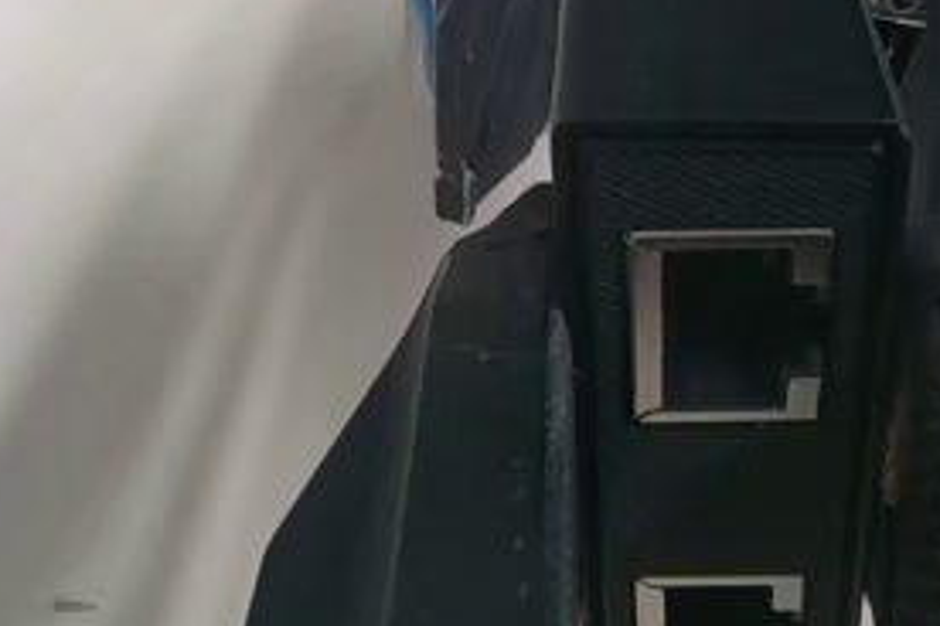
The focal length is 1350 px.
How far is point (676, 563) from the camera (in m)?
0.088
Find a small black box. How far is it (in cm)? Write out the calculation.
Position in the image: (730, 151)
Edge pixels: (567, 292), (887, 292)
Size in the image = 887 − 567 = 320 px
Real size ≈ 1.9 cm
Distance = focal length × real size / size in the image = 1350 × 1.9 / 320 = 8.0 cm
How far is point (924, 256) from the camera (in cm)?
8.2
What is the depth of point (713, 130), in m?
0.076
